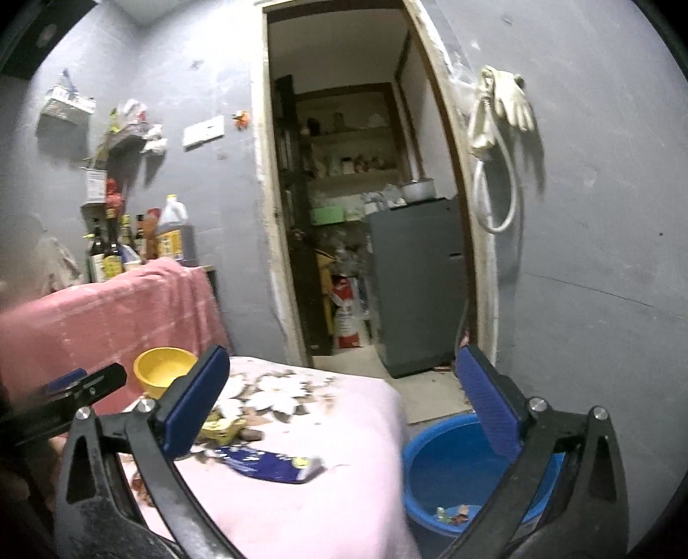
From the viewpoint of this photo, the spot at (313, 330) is 173 cm away.
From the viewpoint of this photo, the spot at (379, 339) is 145 cm away.
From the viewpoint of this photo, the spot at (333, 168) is 202 cm away.
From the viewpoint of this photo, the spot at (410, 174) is 192 cm away.
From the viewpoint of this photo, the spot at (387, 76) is 173 cm away.
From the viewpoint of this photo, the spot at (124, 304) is 40 cm away.
